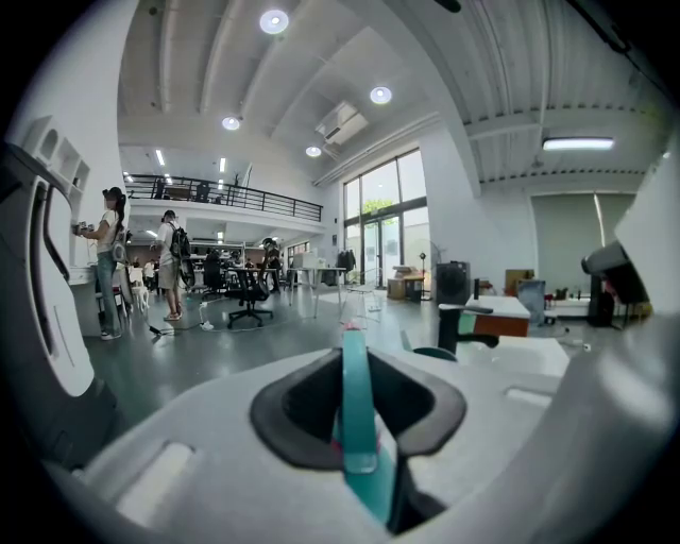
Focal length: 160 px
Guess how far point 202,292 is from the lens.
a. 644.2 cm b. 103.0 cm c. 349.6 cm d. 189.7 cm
c
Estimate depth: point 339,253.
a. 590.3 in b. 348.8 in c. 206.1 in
c
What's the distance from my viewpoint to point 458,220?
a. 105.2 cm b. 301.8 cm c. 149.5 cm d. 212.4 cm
b
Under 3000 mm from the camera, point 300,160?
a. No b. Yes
a
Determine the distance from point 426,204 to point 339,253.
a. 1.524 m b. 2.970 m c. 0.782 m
b
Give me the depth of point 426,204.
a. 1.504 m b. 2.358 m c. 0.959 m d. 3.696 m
d
